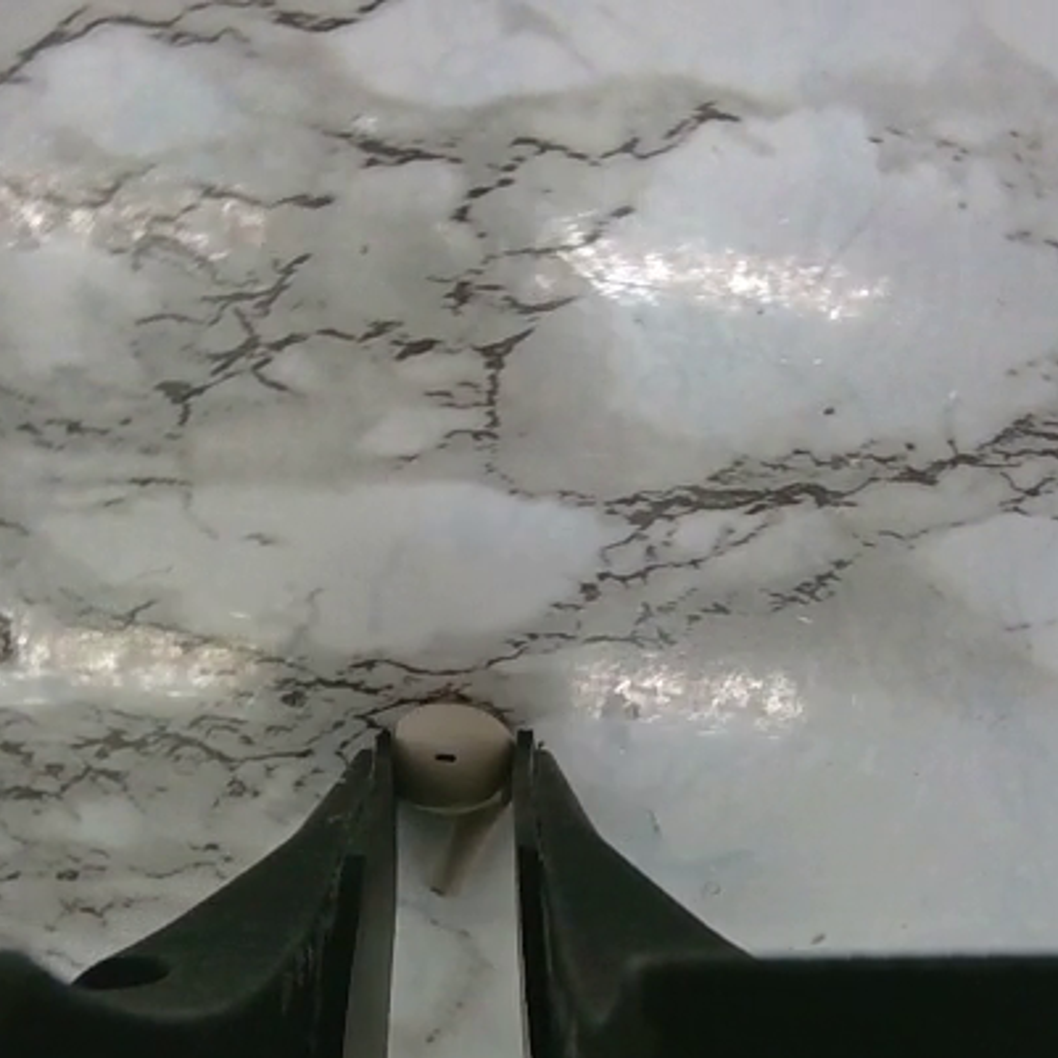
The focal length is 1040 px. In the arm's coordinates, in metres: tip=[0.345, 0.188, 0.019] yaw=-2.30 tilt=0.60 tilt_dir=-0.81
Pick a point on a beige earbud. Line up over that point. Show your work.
Beige earbud: at (455, 750)
Spot straight below the gripper: (457, 767)
Offset right in the image ≈ 0.000 m
Offset up in the image ≈ 0.003 m
Image right, in the arm's axes = (cos(yaw), sin(yaw)) = (cos(-2.30), sin(-2.30)) = (-0.666, -0.746)
Image up, in the arm's axes = (-sin(yaw), cos(yaw)) = (0.746, -0.666)
Move = offset right * image right + offset up * image up = 0.000 * (-0.666, -0.746) + 0.003 * (0.746, -0.666) = (0.002, -0.002) m
New position = tip + move = (0.345, 0.188) + (0.002, -0.002) = (0.347, 0.186) m
Distance to move = sqrt(0.002^2 + (-0.002)^2) = 0.003 m
Lined up before moving (within 0.02 m)? 0.003 < 0.02, so yes
